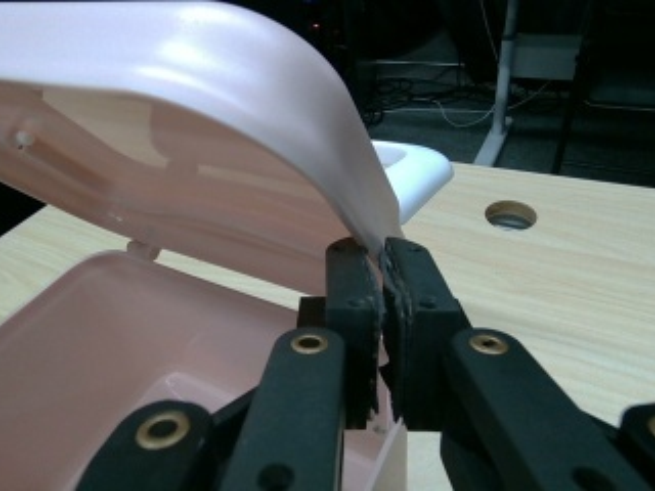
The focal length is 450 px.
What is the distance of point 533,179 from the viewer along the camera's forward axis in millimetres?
484

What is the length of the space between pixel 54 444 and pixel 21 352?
0.073m

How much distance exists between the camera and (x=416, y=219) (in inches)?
18.02

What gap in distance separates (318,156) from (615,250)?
402 millimetres

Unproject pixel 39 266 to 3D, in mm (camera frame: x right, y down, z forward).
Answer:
(-310, 23, 483)

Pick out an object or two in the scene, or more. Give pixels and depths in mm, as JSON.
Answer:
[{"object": "lid", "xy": [207, 101], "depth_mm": 75}]

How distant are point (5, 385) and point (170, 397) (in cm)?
12.1

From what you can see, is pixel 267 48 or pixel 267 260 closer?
pixel 267 48

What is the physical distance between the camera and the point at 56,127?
191 mm

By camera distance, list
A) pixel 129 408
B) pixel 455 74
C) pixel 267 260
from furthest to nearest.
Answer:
pixel 455 74
pixel 129 408
pixel 267 260

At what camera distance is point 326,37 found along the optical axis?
5.786 feet

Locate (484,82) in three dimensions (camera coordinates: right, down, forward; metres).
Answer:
(0.717, -0.743, 2.012)

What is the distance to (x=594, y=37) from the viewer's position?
105.1 cm

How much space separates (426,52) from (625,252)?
79.60 inches

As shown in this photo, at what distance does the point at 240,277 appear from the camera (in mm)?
427

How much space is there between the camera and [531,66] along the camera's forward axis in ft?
4.985

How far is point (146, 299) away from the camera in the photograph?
0.293m

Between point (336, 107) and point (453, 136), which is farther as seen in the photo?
point (453, 136)
